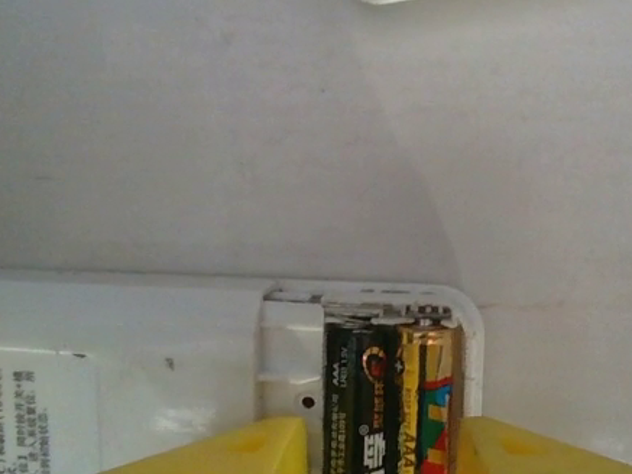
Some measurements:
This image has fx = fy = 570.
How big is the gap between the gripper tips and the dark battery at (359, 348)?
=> approx 1.7 cm
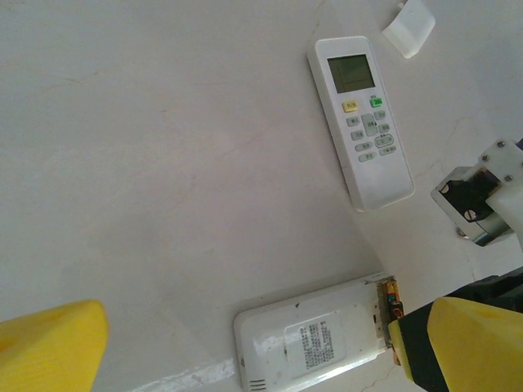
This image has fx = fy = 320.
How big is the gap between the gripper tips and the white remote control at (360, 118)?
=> approx 18.3 cm
